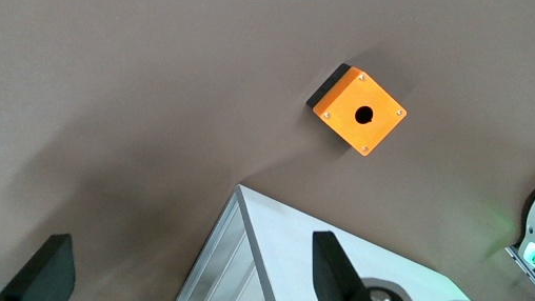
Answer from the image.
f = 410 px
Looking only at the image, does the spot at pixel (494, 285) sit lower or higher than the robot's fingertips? lower
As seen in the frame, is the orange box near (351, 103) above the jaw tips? yes
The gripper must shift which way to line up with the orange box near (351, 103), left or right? right
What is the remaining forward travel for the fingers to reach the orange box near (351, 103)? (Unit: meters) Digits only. 0.301
